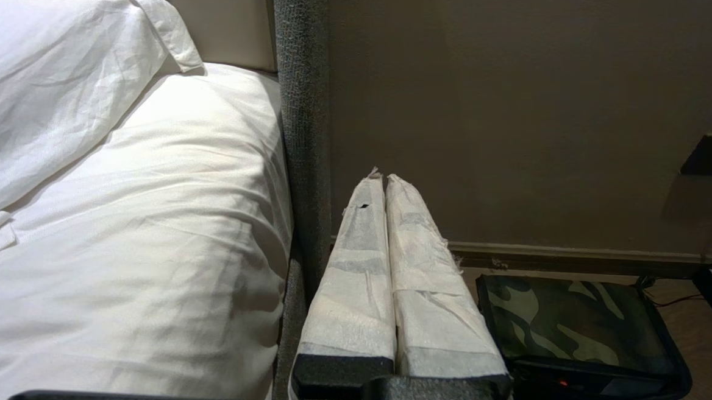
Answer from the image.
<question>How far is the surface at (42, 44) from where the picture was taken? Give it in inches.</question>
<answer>15.3 in</answer>
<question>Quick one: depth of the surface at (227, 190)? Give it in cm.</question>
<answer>38.7 cm</answer>
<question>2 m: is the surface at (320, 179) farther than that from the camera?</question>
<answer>no</answer>
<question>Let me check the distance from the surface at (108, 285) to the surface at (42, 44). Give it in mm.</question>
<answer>283 mm</answer>
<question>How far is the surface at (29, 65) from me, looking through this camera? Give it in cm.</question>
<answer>37.2 cm</answer>
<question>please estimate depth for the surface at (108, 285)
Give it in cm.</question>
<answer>26.9 cm</answer>
